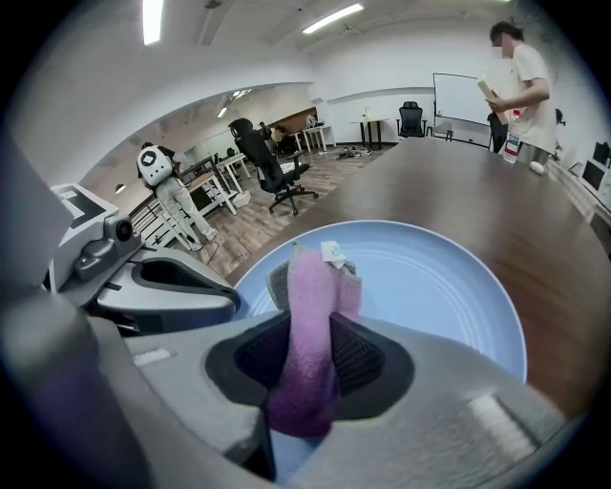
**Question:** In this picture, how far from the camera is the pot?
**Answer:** Not found.

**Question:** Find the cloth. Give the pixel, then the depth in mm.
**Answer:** (311,302), 91 mm

